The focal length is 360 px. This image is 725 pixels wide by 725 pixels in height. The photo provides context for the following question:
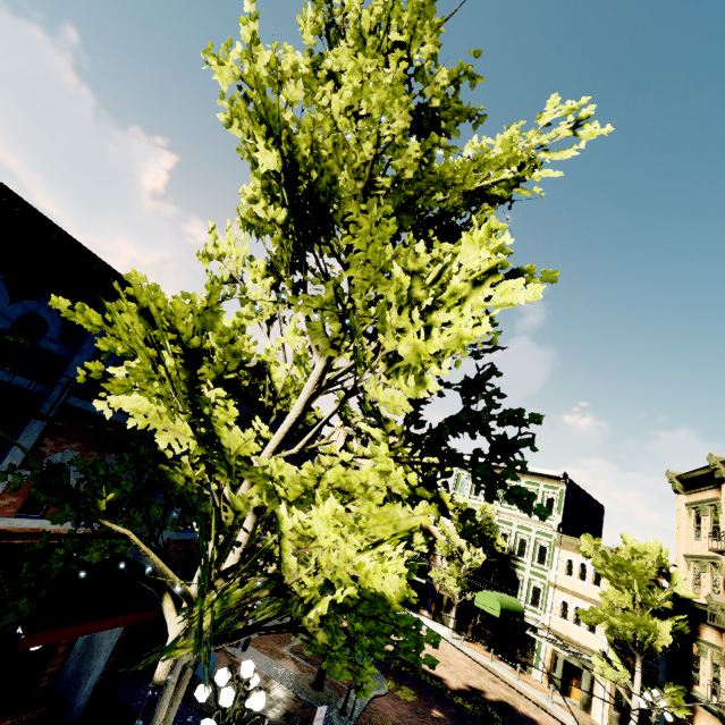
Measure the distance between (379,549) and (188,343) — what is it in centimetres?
369

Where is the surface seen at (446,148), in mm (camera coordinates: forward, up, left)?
(6070, 3597, -1410)

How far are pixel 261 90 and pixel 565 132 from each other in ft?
22.4

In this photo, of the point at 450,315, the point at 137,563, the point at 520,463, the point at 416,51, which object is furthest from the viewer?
the point at 137,563

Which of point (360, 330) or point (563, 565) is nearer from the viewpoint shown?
point (360, 330)

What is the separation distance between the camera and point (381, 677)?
16.9 meters

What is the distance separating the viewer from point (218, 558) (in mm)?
5688

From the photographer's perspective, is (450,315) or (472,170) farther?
(472,170)

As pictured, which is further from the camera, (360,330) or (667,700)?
(667,700)

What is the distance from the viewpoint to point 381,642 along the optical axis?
484cm

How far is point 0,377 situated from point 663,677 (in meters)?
31.7

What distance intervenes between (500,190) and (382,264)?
17.3ft

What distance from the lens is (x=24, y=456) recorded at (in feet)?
23.2

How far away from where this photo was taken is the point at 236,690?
6084 mm

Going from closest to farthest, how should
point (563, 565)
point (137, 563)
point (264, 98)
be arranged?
1. point (264, 98)
2. point (137, 563)
3. point (563, 565)

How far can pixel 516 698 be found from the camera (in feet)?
68.6

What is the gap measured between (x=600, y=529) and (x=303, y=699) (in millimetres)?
33153

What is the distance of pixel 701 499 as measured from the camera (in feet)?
68.7

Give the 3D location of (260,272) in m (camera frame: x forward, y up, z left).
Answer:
(9.31, 2.30, 2.61)

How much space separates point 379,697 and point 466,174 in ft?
64.3

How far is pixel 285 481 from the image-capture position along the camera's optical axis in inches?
180

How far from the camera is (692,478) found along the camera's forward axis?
866 inches

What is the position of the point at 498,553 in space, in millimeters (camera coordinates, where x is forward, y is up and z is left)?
(30872, -16176, -11593)
